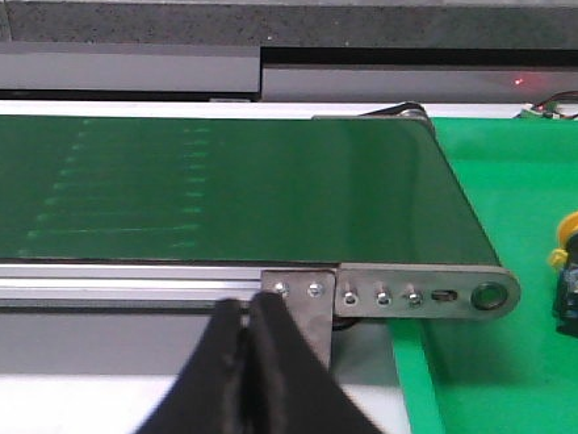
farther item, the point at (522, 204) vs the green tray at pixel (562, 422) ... the point at (522, 204)
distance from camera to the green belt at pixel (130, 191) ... 33.8 cm
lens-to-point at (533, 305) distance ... 37.1 cm
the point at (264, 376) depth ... 8.8 cm
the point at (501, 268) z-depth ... 29.0 cm
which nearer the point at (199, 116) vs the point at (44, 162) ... the point at (44, 162)
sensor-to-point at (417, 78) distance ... 59.6 cm
